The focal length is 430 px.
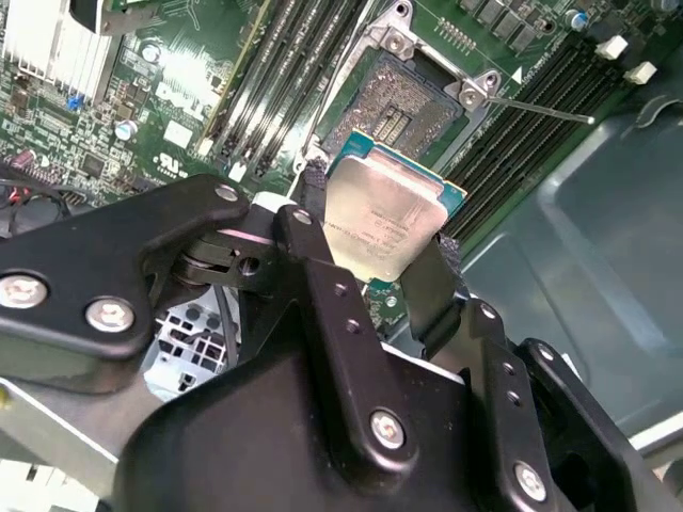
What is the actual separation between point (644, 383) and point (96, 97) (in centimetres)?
27.3

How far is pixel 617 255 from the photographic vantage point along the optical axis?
0.585 ft

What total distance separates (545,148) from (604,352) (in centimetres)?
11.4

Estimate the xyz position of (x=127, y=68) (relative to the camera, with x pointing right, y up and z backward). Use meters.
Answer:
(-0.108, 0.094, -0.214)

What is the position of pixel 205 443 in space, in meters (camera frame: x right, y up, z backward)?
(-0.017, -0.024, -0.054)

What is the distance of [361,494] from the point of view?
0.191 feet

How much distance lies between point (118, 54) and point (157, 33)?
0.079 feet

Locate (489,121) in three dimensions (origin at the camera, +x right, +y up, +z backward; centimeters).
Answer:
(7.9, 7.0, -22.2)

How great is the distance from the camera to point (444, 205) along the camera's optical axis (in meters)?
0.145

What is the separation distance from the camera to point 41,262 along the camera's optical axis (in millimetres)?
63

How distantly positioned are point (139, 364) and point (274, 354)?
0.022 m

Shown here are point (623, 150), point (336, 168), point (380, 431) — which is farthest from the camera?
point (623, 150)

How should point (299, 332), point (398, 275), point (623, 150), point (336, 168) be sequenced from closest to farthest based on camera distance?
point (299, 332) < point (336, 168) < point (398, 275) < point (623, 150)

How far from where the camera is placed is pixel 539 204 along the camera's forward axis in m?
0.237

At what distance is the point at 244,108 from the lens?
0.219 metres

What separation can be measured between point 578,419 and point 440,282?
0.056 m

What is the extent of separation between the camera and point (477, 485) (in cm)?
6.8

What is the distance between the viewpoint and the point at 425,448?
7.1 cm

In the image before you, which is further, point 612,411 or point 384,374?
point 612,411

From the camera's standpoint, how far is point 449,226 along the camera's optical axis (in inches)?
10.14

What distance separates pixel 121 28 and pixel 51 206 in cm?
15.6

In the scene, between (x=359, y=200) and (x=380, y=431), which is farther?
(x=359, y=200)

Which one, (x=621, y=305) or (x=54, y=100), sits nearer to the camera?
(x=621, y=305)
